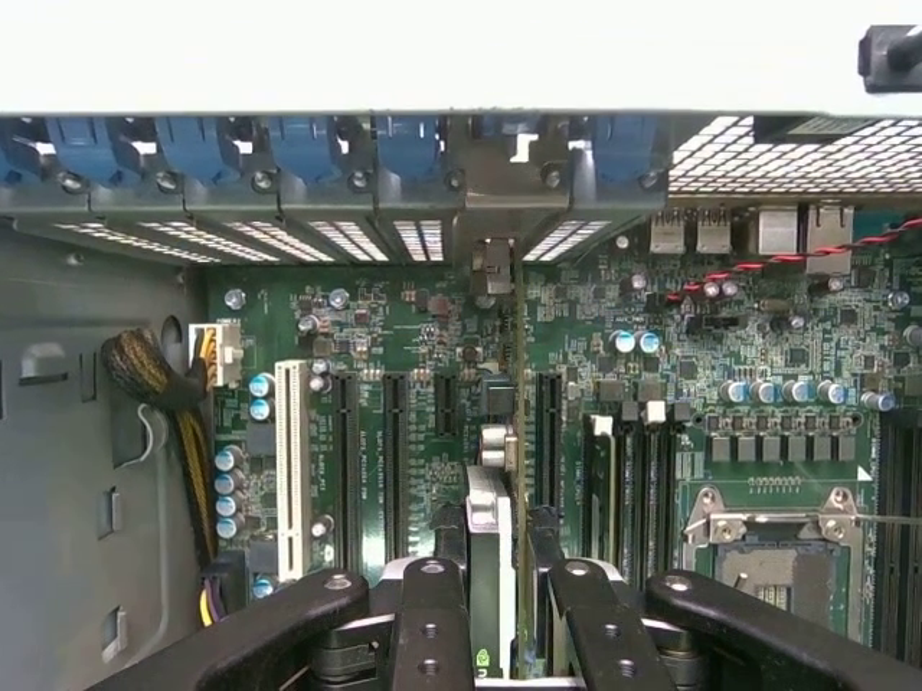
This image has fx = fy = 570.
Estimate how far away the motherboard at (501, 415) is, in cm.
23.7
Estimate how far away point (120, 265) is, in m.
0.177
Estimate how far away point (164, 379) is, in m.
0.165
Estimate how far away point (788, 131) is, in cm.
9.7
